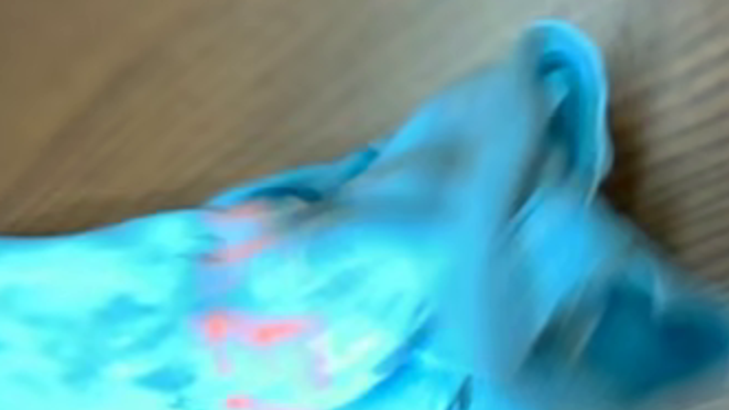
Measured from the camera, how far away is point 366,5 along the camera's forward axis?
297 mm

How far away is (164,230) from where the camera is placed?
335 mm

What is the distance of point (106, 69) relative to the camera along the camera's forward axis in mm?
348

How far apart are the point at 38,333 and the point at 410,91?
237 millimetres

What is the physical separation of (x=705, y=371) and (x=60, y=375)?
309mm

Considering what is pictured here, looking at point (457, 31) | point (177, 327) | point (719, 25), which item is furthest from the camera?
point (177, 327)

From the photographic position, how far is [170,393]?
0.341m

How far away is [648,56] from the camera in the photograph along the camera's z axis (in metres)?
0.264

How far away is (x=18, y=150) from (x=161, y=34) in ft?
0.361

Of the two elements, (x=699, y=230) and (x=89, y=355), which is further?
(x=89, y=355)

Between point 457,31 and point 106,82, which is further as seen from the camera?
point 106,82

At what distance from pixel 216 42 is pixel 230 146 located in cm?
4.7

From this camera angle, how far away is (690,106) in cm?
26.1

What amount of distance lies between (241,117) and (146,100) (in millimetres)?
52

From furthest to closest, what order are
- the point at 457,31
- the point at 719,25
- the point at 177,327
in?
the point at 177,327 → the point at 457,31 → the point at 719,25

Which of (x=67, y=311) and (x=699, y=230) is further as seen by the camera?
(x=67, y=311)

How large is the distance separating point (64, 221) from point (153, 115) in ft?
0.268

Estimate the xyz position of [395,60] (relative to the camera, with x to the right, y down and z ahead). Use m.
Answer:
(0.013, -0.059, 0.297)

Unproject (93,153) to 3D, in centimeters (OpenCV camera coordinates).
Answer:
(-13.6, -2.6, 35.9)

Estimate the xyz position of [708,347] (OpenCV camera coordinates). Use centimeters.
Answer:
(12.9, 5.3, 26.6)

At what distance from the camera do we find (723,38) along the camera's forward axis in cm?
25.4

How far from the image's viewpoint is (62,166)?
36.7 cm

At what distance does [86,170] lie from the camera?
36.2 cm
